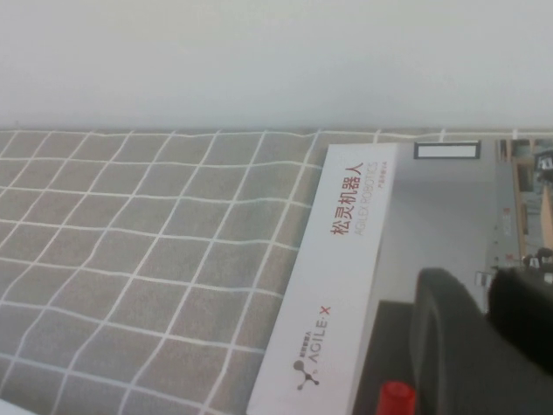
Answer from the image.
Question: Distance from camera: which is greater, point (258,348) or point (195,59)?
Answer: Point (195,59).

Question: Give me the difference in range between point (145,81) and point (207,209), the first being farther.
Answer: ~64 mm.

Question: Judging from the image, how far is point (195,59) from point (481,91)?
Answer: ~222 mm.

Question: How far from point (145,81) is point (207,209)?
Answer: ~144 mm.

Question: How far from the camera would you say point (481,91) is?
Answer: ~384 mm.

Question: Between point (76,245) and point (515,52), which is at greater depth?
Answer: Point (76,245).

